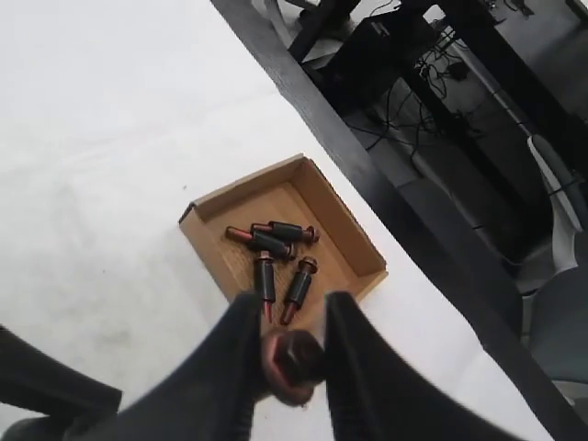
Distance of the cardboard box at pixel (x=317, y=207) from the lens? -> 19.7 in
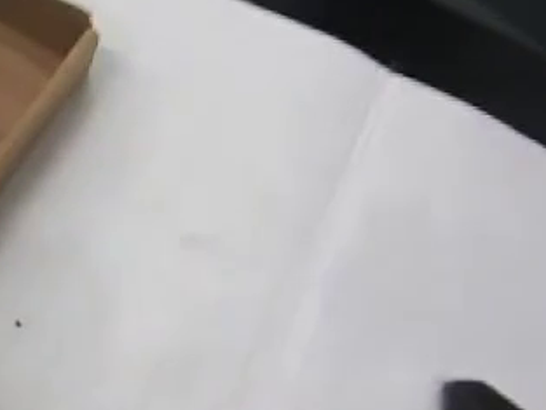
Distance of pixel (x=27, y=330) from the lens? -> 15.6 in
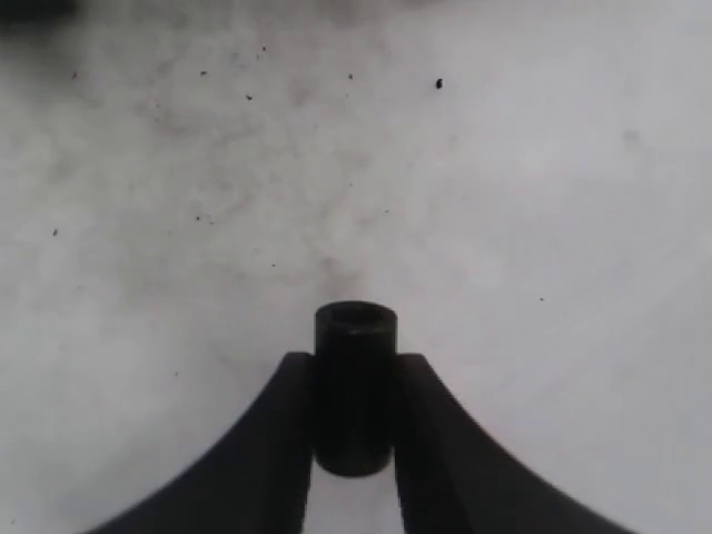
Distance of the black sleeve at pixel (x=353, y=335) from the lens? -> 4.3 in
